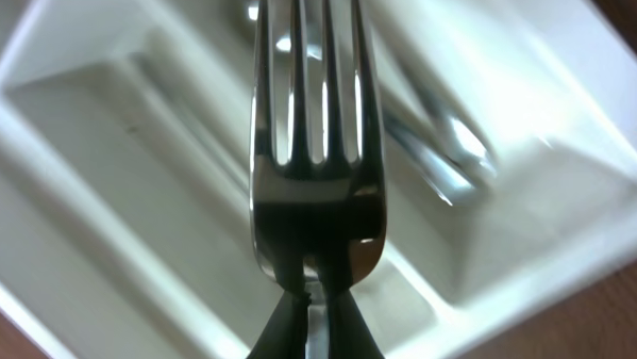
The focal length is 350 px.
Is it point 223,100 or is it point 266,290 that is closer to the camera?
point 223,100

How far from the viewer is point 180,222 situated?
235mm

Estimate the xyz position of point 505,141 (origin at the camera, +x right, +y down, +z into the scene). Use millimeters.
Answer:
(102, -21, 188)

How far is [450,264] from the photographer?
0.185 meters

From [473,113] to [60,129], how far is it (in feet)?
0.785

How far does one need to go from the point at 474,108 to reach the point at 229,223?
16.4cm

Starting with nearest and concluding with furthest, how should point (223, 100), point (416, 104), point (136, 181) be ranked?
point (416, 104) → point (223, 100) → point (136, 181)

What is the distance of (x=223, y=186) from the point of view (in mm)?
223

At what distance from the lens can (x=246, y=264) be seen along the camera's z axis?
23.2cm

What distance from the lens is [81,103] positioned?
21.3 cm

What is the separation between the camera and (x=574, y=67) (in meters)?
0.134

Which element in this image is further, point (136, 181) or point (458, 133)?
point (136, 181)

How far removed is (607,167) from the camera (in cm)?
15.0

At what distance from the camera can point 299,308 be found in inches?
2.92

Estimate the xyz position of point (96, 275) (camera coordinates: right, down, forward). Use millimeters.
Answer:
(-167, 72, 256)

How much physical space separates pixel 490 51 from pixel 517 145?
0.053 m

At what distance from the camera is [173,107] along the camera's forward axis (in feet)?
0.708

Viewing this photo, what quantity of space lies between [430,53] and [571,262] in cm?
11.9

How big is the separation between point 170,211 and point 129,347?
0.105 m

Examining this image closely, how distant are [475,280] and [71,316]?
0.256 m

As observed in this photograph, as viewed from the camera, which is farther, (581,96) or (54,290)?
(54,290)

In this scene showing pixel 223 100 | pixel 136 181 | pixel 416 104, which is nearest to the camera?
pixel 416 104

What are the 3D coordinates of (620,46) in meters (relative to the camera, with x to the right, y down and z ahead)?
(0.112, -0.050, 0.128)
